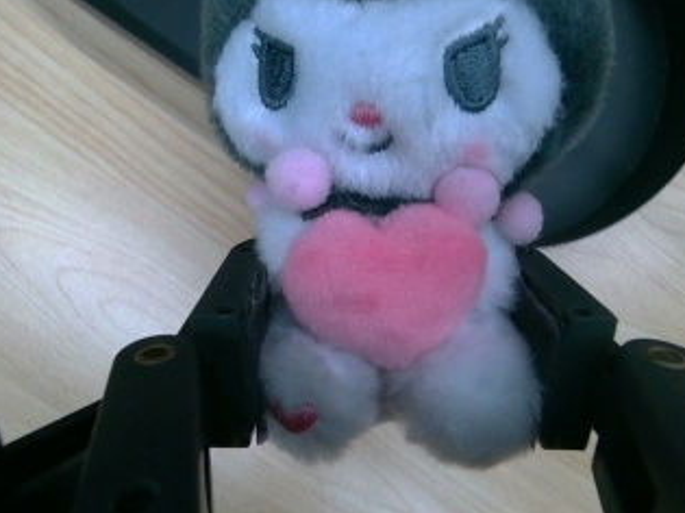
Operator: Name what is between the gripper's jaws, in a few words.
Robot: a plush toy with a heart
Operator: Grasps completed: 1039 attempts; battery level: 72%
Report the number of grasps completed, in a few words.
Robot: 1039 attempts
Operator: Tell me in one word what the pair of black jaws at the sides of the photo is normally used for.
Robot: Gripping
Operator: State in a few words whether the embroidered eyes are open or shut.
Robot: open
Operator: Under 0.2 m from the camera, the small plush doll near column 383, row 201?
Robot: Yes.
